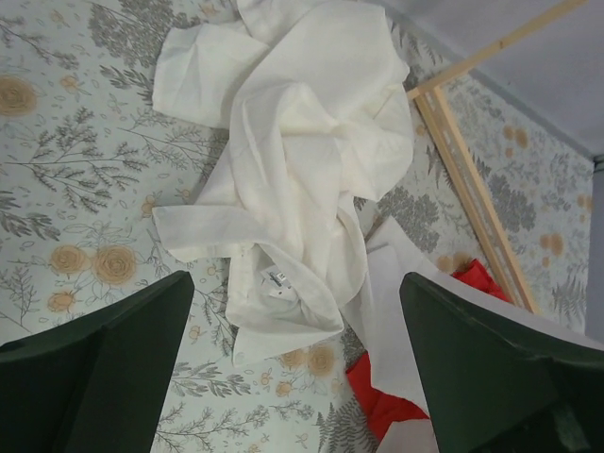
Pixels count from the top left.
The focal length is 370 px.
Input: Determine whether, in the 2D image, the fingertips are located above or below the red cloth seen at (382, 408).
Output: above
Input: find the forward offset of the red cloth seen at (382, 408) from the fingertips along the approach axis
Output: ~4 centimeters
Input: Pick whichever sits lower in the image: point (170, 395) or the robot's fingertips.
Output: point (170, 395)
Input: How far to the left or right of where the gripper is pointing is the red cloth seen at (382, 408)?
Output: 11 centimeters to the right
